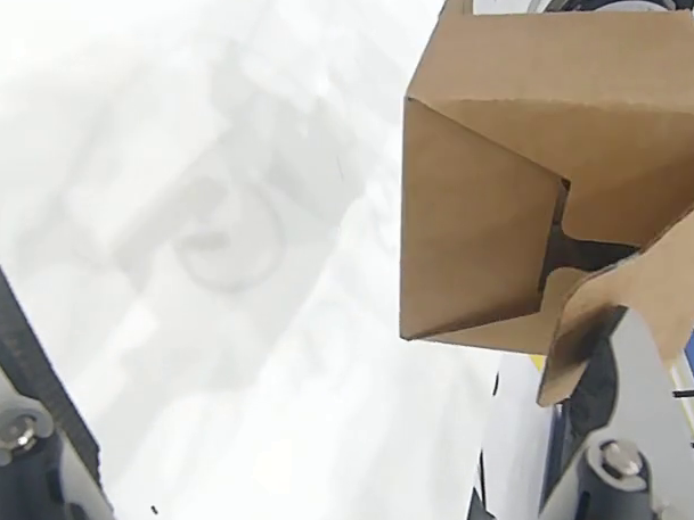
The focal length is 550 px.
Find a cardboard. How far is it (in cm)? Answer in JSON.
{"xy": [552, 135], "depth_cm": 12.4}
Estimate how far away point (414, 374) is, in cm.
44.8
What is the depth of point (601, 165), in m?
0.125
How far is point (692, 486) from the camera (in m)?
0.085
